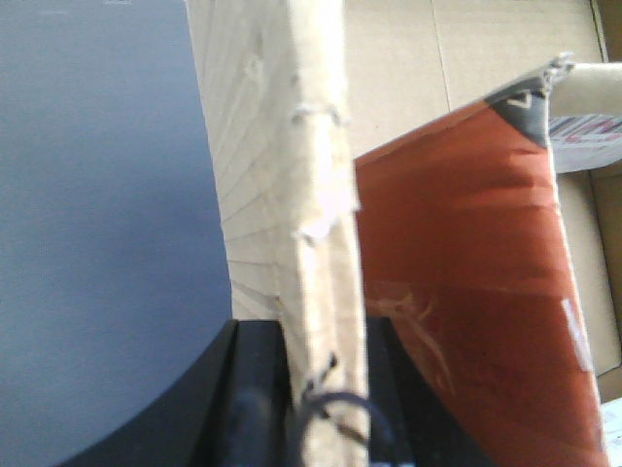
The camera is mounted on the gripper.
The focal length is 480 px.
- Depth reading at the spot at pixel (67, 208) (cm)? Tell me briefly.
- 49.2 cm.
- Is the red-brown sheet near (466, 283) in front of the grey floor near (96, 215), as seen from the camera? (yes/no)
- Yes.
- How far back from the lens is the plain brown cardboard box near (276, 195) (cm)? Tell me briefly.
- I'd estimate 9.5 cm.
